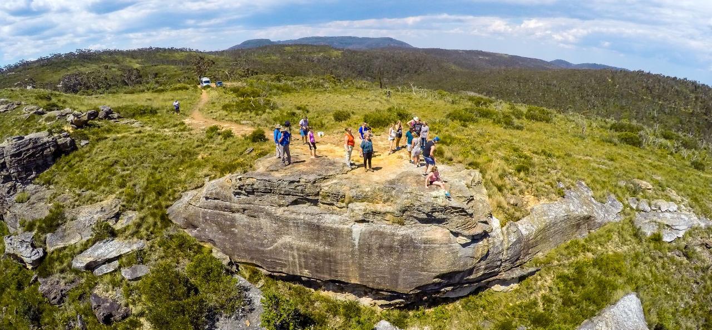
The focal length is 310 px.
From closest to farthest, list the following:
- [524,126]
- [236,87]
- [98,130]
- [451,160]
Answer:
[451,160] < [98,130] < [524,126] < [236,87]

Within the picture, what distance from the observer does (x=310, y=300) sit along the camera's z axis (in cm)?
1491

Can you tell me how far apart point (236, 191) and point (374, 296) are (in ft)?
26.7

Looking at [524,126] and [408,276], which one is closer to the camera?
[408,276]

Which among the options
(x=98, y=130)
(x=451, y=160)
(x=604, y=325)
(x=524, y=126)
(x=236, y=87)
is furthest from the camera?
(x=236, y=87)

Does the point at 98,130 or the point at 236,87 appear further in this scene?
the point at 236,87

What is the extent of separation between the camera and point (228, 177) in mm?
15680

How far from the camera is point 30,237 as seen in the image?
1656 centimetres

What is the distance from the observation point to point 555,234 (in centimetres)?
1509

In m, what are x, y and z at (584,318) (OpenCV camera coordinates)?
(9.63, 6.47, 13.09)

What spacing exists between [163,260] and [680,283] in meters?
24.9

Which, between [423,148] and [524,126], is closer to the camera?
[423,148]

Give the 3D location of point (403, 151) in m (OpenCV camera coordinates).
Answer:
(2.74, -0.80, 18.17)

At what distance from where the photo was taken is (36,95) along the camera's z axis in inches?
1398

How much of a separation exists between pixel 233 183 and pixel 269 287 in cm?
529

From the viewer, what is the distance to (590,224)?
16203mm

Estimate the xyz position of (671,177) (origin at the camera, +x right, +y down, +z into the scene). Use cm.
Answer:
(2192, 87, 2166)

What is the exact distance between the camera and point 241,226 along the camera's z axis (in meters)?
14.7

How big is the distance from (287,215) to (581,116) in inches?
1811

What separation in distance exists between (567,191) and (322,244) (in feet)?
44.1

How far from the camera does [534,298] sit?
13.9 meters

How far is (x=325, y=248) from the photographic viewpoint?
13742 millimetres

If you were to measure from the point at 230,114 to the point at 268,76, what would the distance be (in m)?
48.1
